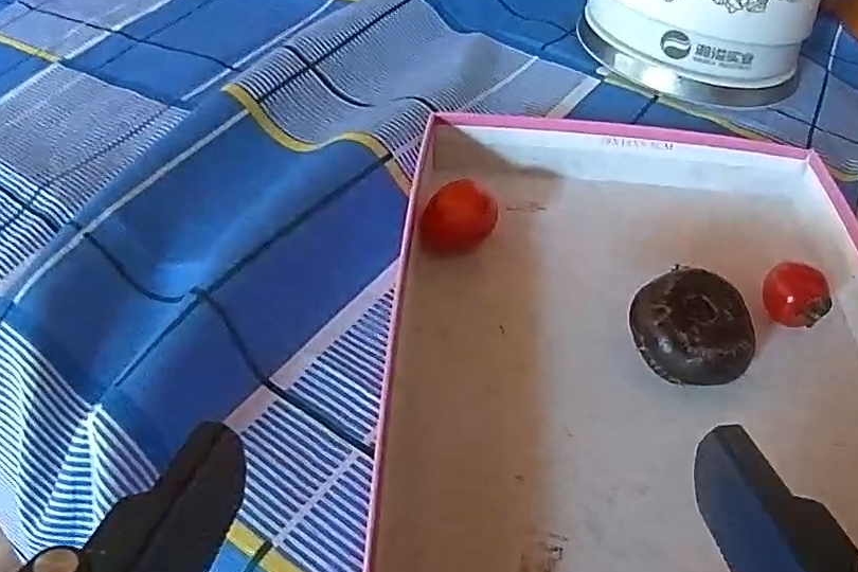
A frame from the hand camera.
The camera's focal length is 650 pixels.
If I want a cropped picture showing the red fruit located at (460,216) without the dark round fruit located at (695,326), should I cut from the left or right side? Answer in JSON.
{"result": "right"}
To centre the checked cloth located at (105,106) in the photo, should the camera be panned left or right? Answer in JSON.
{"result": "left"}
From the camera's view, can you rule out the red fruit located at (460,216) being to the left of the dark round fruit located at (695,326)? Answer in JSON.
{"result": "no"}
